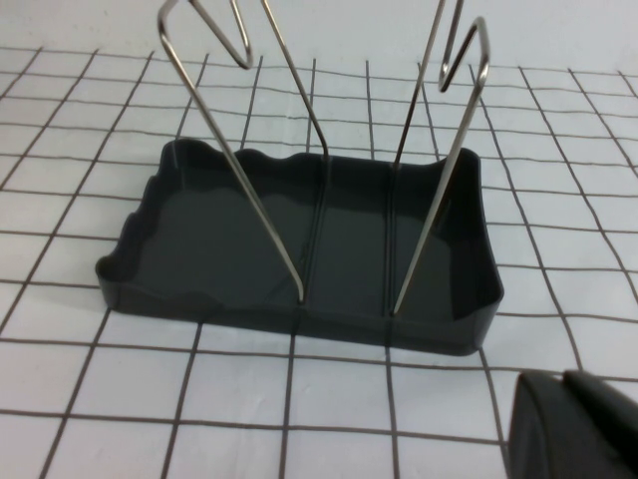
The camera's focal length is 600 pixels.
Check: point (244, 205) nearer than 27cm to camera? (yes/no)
No.
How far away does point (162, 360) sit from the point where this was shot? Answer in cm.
About 30.1cm.
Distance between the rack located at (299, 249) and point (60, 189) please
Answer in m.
About 0.164m.
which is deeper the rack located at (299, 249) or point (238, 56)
Point (238, 56).
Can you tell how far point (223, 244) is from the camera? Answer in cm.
About 36.7cm.
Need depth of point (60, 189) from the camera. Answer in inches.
About 15.6in.
